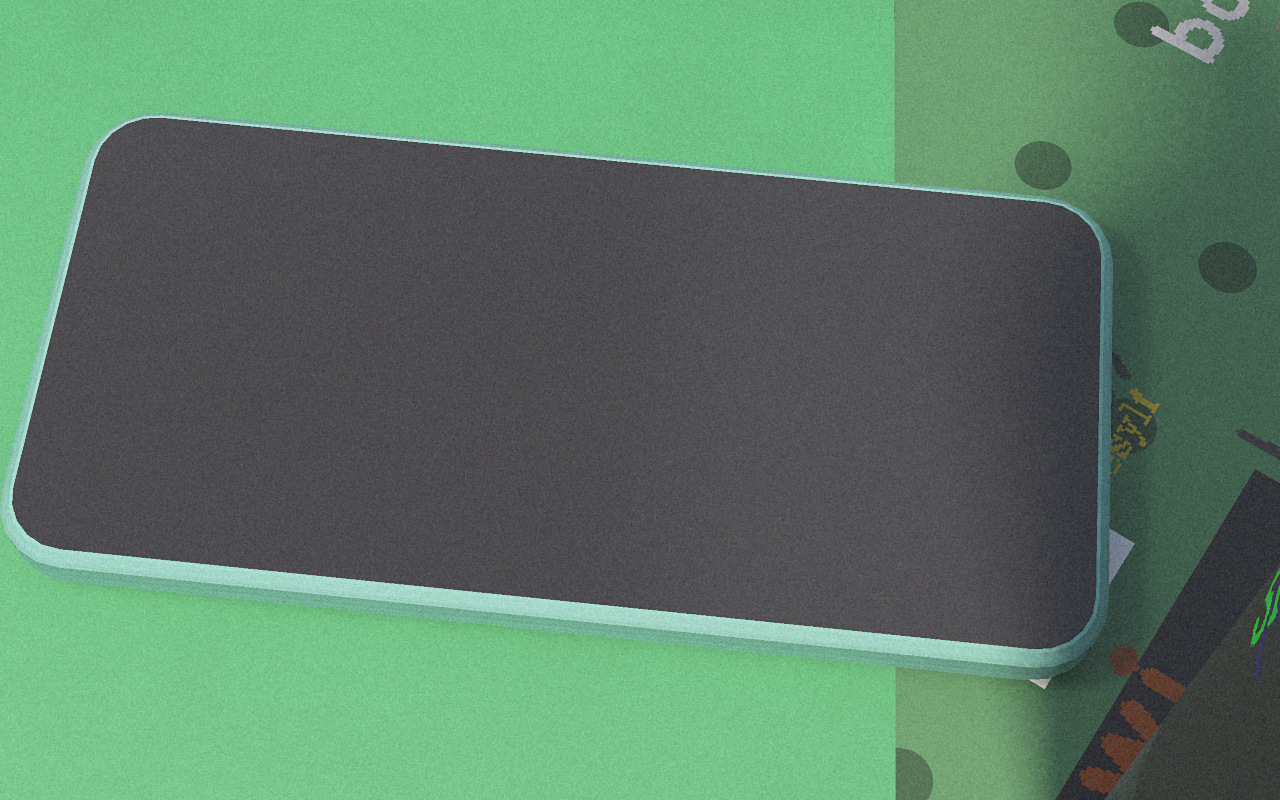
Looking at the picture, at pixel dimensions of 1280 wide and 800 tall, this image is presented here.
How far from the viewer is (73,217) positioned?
311 millimetres

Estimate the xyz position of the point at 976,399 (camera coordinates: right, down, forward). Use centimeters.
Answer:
(4.6, 0.0, 29.9)

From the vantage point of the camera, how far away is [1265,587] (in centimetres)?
20.7

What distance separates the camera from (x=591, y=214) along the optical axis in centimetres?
31.1

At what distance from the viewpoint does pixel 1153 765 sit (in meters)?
0.236

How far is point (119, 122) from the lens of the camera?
319 millimetres

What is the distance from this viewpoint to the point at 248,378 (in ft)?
0.983

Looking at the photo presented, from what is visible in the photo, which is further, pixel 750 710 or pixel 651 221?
pixel 651 221

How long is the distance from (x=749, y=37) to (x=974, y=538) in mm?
90

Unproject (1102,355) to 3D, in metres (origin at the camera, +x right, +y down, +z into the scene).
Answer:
(0.064, -0.006, 0.303)

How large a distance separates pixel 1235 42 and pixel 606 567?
5.17 inches

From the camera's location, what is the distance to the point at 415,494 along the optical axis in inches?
11.51

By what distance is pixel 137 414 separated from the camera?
0.297 meters

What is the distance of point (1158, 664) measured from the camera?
11.50 inches

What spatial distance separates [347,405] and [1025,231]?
0.323ft

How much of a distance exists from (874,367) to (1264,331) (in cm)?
5.9

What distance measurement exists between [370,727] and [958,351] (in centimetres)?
9.5

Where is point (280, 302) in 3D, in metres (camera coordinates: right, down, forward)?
(-0.050, -0.014, 0.305)

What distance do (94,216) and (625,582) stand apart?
3.67 inches
